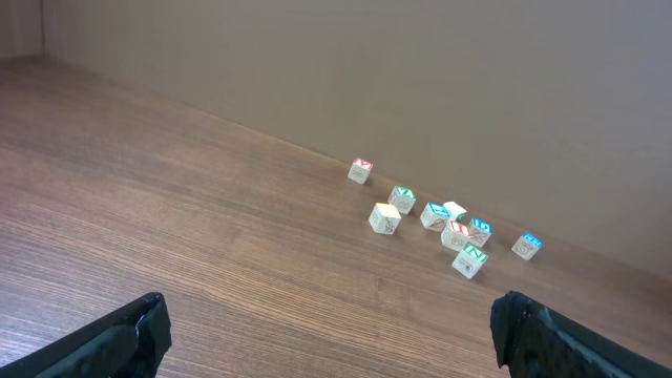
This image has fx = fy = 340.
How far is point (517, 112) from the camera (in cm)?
56.8
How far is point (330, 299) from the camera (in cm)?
33.3
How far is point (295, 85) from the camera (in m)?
0.578
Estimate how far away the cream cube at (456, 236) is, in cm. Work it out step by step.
Actual size ≈ 3.7 cm
Edges: (443, 230), (468, 242)
Apparent size = √((468 − 443)² + (242 − 230)²) = 28 px
Depth = focal length × actual size ÷ apparent size = 340 × 3.7 ÷ 28 = 44.9 cm
